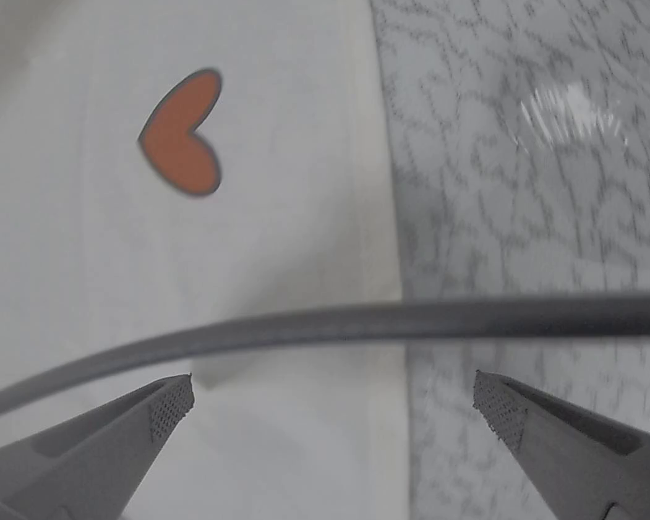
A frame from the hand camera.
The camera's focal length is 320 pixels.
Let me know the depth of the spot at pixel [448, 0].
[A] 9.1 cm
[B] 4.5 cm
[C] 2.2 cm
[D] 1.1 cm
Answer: A
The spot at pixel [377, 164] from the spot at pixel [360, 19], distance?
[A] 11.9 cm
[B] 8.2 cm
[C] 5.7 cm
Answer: C
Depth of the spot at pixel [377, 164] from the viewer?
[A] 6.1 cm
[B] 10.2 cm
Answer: B
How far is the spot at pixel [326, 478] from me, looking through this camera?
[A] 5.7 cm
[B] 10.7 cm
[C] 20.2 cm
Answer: B
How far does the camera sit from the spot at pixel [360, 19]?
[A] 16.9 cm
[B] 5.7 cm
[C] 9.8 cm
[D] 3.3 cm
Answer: C
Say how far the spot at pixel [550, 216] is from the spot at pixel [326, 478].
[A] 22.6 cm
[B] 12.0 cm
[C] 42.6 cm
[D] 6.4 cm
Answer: B
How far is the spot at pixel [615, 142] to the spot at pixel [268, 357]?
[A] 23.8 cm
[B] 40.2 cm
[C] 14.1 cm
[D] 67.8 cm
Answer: C
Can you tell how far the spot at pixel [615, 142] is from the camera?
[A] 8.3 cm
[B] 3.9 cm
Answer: A
